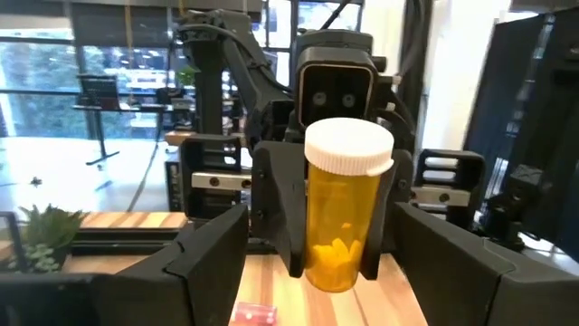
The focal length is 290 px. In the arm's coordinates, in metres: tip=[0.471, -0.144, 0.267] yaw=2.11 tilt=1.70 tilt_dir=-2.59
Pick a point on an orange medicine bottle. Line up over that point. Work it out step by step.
Orange medicine bottle: at (348, 146)
Where the gripper would land: (316, 256)
Error right in the image ≈ 0.005 m
Error up in the image ≈ -0.021 m, after correcting for the viewing angle (in raw pixels, the point is above the landing spot)
Image right, in the arm's axes = (cos(yaw), sin(yaw)) = (cos(2.11), sin(2.11)) = (-0.513, 0.858)
Image up, in the arm's axes = (-sin(yaw), cos(yaw)) = (-0.858, -0.513)
Move = error right * image right + error up * image up = 0.005 * (-0.513, 0.858) + (-0.021) * (-0.858, -0.513) = (0.015, 0.015) m
Target = tip + move = (0.471, -0.144) + (0.015, 0.015) = (0.486, -0.129) m
Distance to move = sqrt(0.015^2 + 0.015^2) = 0.021 m
Lined up to begin with (within 0.02 m)? 0.021 >= 0.02, so no
